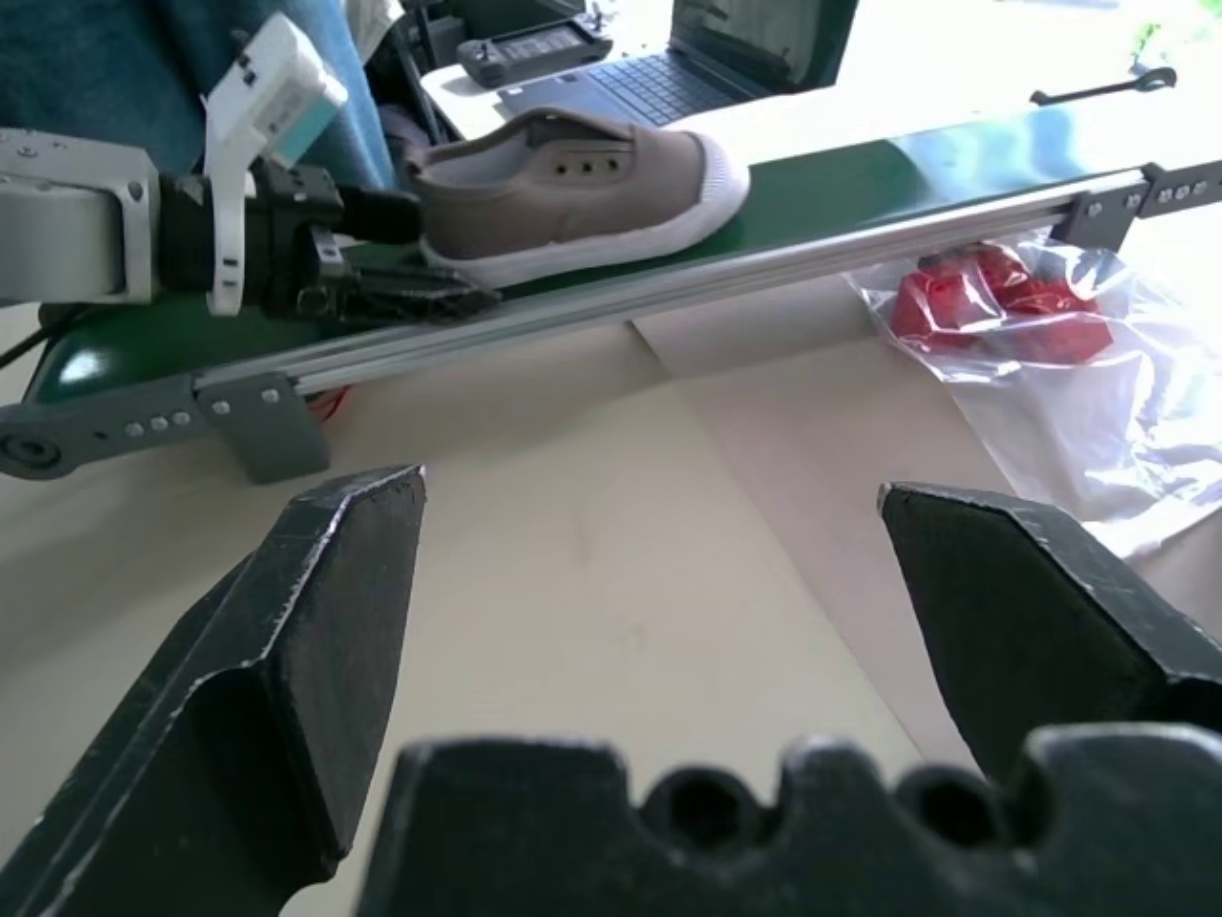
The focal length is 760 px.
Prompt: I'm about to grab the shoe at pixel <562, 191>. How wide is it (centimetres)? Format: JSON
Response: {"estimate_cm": 7}

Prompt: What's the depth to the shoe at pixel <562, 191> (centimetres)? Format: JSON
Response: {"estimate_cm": 33}

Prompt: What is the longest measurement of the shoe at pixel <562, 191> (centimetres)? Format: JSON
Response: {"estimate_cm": 14}

